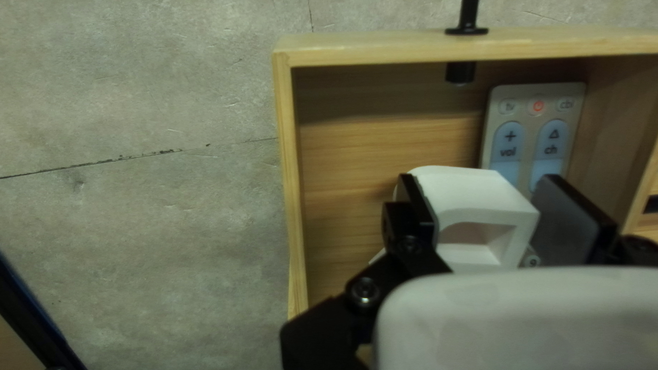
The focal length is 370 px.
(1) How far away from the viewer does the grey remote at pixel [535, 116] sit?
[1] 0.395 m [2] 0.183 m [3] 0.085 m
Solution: 2
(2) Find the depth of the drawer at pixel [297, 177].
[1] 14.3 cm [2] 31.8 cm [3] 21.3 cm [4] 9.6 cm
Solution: 1
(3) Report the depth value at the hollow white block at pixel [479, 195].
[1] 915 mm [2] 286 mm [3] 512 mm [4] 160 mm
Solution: 4
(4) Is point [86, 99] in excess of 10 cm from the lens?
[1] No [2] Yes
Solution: 2
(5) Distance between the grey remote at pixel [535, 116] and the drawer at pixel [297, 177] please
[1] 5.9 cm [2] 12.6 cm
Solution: 2
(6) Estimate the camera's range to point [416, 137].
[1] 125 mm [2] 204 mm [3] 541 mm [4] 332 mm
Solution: 2
